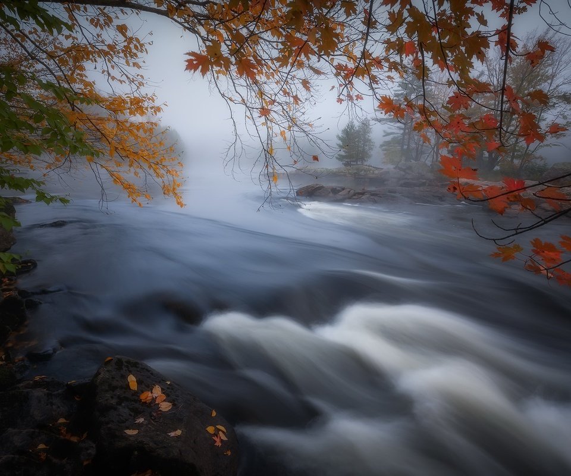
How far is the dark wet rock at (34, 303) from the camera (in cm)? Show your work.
Endpoints: (24, 303), (41, 303)
Real size ≈ 25.3 cm
Apparent size = 41 - 24 = 17 px
Focal length ≈ 280 px
Depth = focal length × real size / apparent size = 280 × 25.3 / 17 = 416.7 cm
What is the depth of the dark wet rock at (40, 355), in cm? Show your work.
Endpoints: (25, 356), (56, 352)
Real size ≈ 36.5 cm
Apparent size = √((56 - 25)² + (356 - 352)²) = 31 px
Depth = focal length × real size / apparent size = 280 × 36.5 / 31 = 329.7 cm
